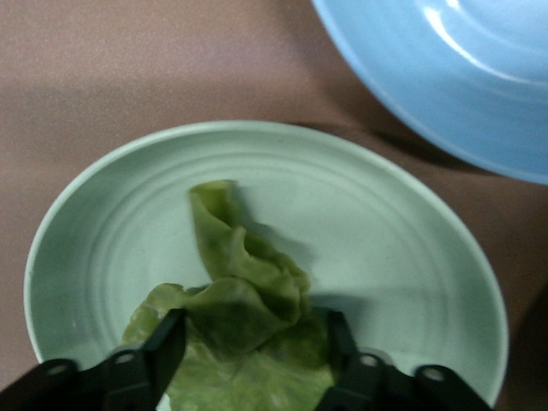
What's the camera depth reading for the lettuce seen at x=243, y=308?
12.7 cm
What's the camera depth reading for the mint plate seen at x=411, y=256?
12.8 cm
What's the camera depth reading for the spot at pixel x=414, y=176?
12.8 cm
What's the camera depth reading for the spot at pixel x=62, y=125?
13.8 cm
